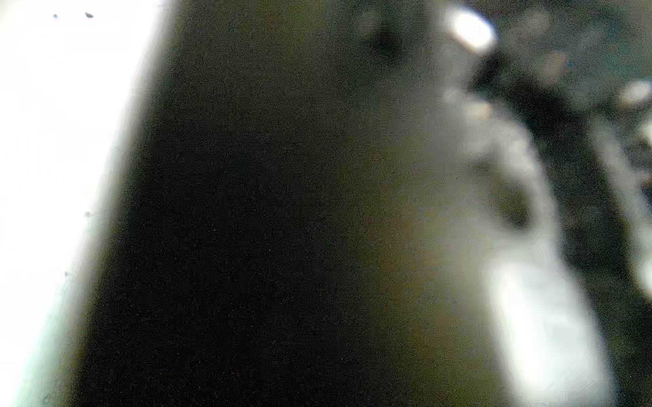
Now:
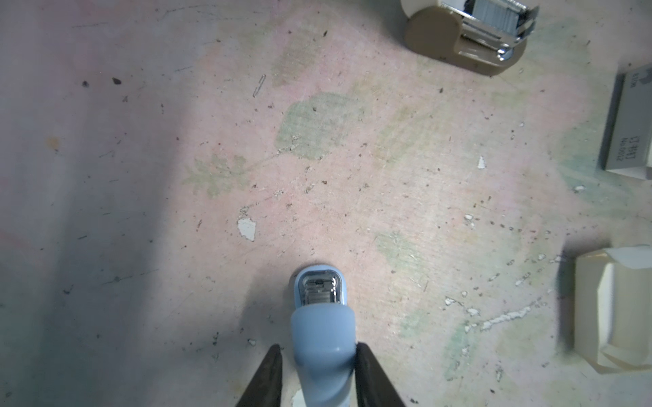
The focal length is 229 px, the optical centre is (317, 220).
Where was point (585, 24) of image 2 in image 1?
out of view
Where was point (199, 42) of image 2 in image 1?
out of view
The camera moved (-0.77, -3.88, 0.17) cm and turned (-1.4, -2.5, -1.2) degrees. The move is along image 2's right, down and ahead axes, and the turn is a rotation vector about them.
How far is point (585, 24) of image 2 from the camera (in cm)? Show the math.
In image 1: out of view, so can't triangulate
Estimated depth ≈ 13.1 cm
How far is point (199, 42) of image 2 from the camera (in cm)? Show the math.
In image 1: out of view, so can't triangulate
Estimated depth ≈ 12.0 cm
